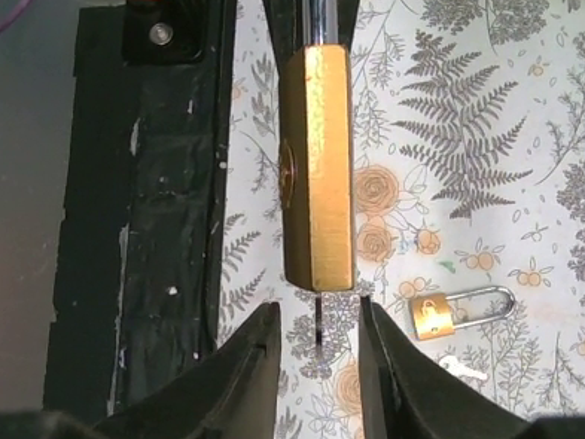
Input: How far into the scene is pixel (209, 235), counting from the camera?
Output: approximately 45.7 centimeters
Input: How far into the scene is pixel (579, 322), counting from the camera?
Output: approximately 39.9 centimeters
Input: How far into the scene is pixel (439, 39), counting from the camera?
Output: approximately 46.4 centimeters
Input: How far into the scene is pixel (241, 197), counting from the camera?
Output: approximately 45.6 centimeters
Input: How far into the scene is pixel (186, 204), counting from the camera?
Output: approximately 46.5 centimeters
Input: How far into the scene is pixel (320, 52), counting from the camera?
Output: approximately 12.3 centimeters
